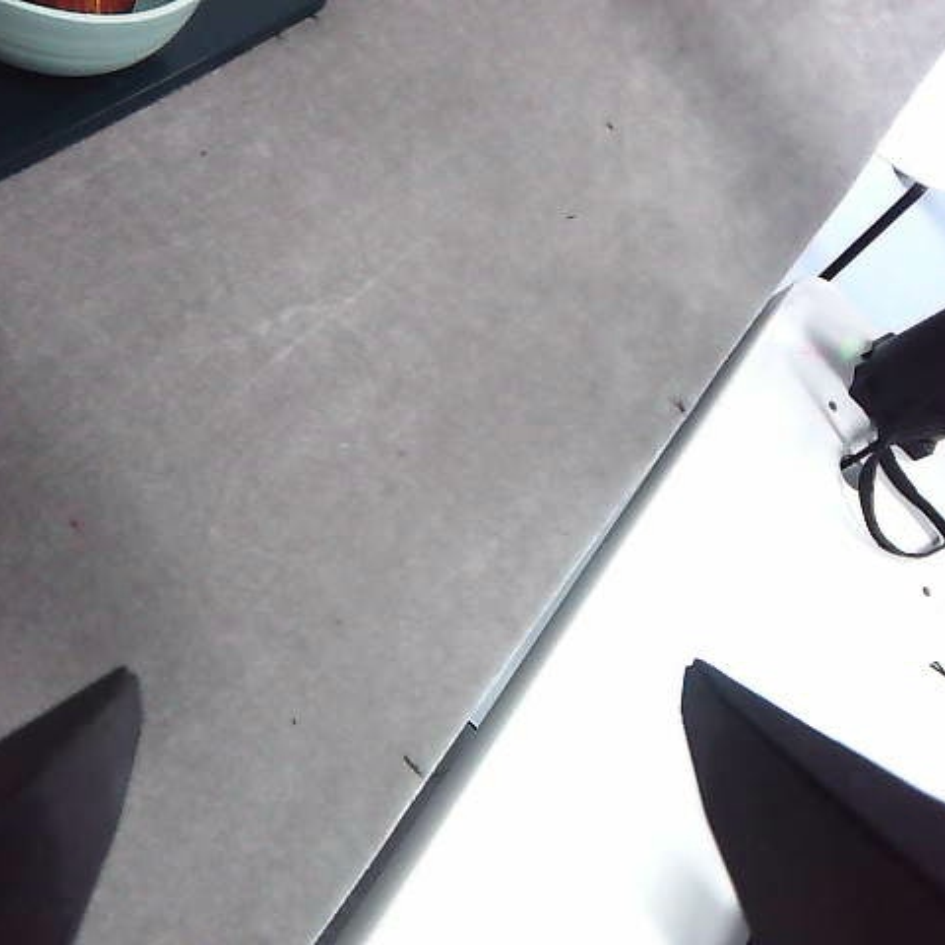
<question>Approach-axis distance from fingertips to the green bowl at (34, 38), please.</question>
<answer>8.6 in.</answer>
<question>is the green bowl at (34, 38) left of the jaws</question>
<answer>Yes.</answer>
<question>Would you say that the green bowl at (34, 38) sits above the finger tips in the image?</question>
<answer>Yes.</answer>
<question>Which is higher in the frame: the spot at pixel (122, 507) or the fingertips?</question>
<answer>The spot at pixel (122, 507).</answer>
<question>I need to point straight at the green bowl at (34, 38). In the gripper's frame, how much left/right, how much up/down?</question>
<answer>4.9 in to the left, 4.0 in up.</answer>
